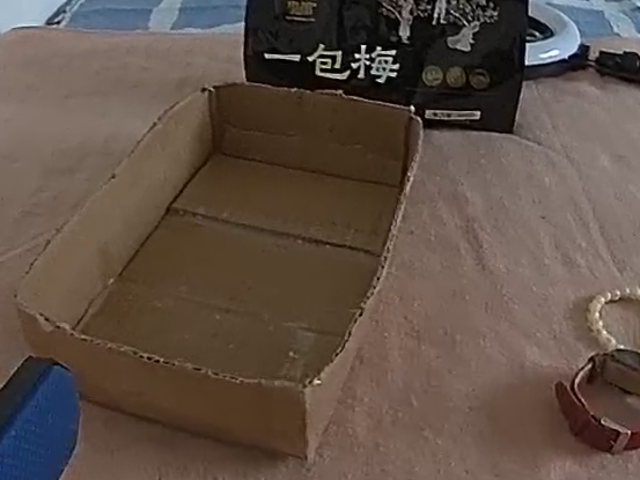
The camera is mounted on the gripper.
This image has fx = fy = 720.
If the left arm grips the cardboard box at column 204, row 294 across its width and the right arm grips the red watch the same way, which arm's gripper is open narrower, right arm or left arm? right arm
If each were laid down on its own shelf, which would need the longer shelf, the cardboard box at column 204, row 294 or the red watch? the cardboard box
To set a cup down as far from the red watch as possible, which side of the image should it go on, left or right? left
